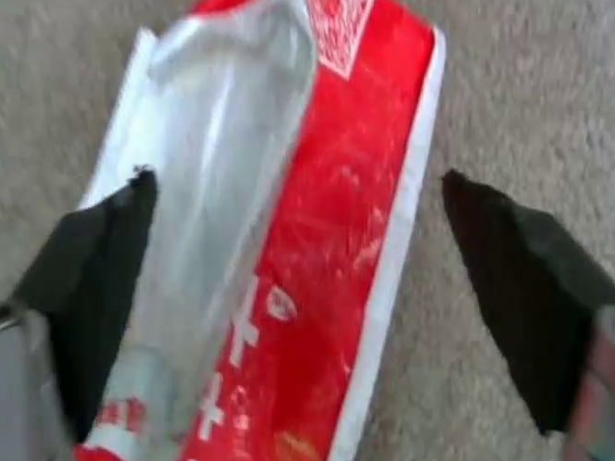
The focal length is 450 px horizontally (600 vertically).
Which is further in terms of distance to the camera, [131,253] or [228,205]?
[228,205]

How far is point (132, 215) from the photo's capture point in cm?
10.0

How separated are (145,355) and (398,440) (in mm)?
89

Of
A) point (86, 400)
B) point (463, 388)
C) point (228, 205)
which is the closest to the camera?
point (86, 400)

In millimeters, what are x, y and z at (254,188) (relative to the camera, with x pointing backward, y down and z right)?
(-127, -9, -15)

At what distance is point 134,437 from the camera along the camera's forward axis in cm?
11.8

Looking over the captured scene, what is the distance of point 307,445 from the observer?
0.13m

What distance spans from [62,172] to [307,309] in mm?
85

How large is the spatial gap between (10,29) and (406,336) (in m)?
0.15

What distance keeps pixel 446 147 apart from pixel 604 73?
71 mm

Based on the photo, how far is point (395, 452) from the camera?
6.27 inches

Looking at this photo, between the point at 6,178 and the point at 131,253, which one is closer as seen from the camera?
the point at 131,253

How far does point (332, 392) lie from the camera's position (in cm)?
13.5

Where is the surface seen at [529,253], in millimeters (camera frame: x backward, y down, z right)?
(-92, 3, 43)

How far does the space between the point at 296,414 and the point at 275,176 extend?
5.2 centimetres

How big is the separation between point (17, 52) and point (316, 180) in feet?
0.33

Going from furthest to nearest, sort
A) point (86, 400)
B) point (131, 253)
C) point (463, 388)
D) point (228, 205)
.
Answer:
point (463, 388)
point (228, 205)
point (131, 253)
point (86, 400)

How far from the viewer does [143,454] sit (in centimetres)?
11.9

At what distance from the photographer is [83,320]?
7.5cm

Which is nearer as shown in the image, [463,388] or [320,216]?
[320,216]

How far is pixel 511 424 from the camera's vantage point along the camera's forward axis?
16.9cm

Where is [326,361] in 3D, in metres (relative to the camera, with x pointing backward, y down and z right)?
(-0.135, 0.029, 0.005)

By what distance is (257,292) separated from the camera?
0.13m
